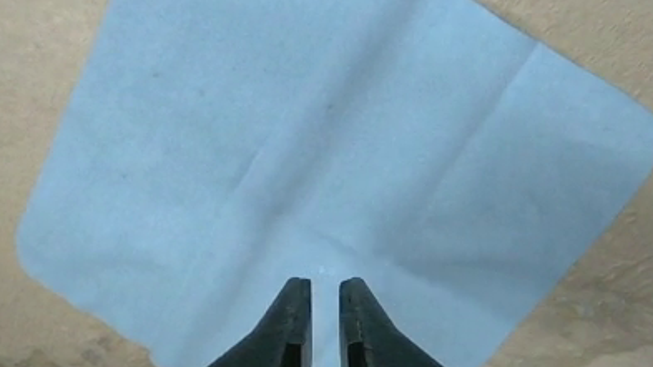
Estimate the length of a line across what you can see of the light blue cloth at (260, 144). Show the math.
Real size ≈ 13.2 cm
Edge pixels: (96, 38), (524, 316)
Size in the image = sqrt((524 - 96)^2 + (316 - 38)^2) = 510 px
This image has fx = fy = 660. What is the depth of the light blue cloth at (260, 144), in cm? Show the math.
Distance = focal length * real size / size in the image = 660 * 13.2 / 510 = 17.1 cm
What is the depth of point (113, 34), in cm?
16.1
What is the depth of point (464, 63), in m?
0.15
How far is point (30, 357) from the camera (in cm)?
21.4
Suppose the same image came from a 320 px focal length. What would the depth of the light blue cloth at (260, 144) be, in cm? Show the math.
Distance = focal length * real size / size in the image = 320 * 13.2 / 510 = 8.3 cm
